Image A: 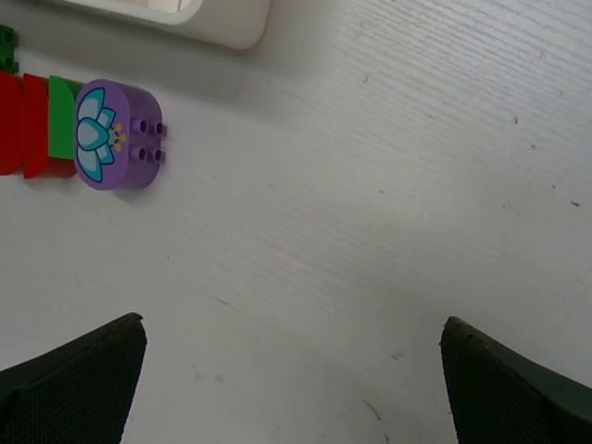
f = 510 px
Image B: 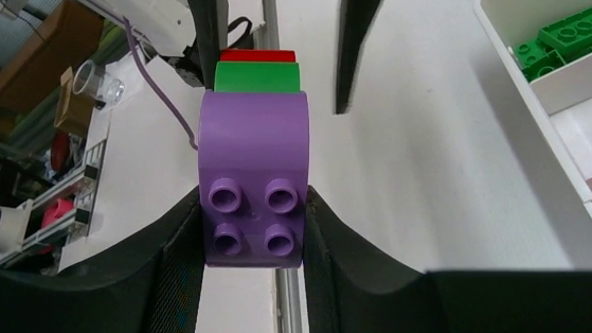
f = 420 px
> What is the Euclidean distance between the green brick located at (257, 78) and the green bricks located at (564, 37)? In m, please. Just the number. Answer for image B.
0.335
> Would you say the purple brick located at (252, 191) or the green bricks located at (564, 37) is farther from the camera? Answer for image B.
green bricks
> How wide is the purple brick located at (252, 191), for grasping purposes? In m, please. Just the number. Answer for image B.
0.031
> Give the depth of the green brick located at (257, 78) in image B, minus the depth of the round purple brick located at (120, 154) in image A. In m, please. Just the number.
-0.141
